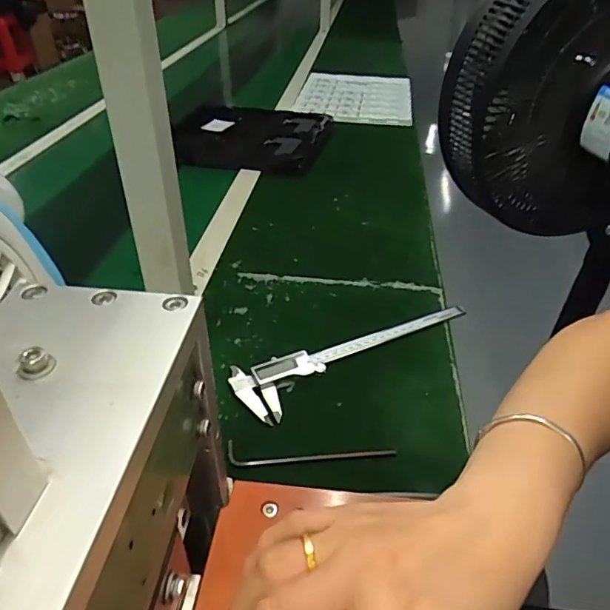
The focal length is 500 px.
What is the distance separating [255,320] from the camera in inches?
22.71

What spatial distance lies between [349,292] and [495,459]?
0.382 metres

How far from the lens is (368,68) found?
2.052 meters

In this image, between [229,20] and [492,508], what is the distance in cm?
238.4

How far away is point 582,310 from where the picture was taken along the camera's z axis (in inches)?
26.29

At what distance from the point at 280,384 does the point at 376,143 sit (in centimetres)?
69.2

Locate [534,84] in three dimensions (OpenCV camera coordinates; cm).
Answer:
(25.4, -24.4, 55.5)

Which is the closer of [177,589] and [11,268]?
[177,589]

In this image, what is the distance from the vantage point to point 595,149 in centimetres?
52.4

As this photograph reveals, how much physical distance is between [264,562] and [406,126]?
1.093 m

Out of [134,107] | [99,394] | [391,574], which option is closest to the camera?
[99,394]

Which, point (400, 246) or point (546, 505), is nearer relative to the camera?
point (546, 505)

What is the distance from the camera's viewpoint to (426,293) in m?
0.627

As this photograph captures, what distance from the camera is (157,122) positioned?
44.4 centimetres

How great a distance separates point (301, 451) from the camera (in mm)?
435

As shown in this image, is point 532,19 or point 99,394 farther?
point 532,19

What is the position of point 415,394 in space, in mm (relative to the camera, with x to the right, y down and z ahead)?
(109, 88, 495)

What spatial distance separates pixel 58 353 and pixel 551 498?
0.746 feet

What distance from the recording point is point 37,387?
0.548 feet

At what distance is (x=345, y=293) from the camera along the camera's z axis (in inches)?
24.71

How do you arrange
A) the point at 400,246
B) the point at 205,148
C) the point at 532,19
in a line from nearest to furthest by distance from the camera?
the point at 532,19 < the point at 400,246 < the point at 205,148

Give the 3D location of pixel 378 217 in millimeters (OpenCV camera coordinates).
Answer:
(130, -155, 883)

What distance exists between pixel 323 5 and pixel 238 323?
209.3cm
